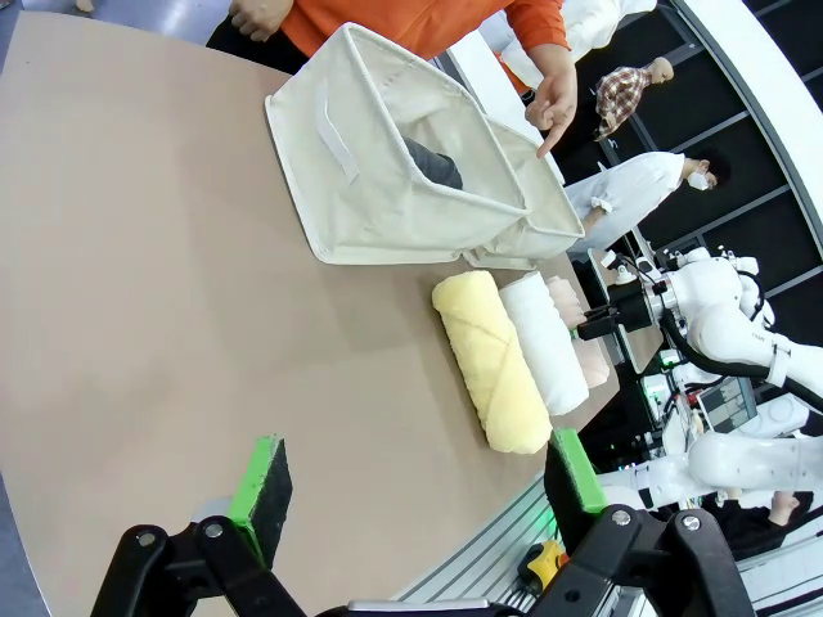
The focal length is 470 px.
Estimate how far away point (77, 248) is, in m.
0.263
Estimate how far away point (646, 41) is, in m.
3.907
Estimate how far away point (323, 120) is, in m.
0.423
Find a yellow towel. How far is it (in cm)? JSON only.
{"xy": [512, 414], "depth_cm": 50.8}
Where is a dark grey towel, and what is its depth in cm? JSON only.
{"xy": [439, 167], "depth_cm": 57.5}
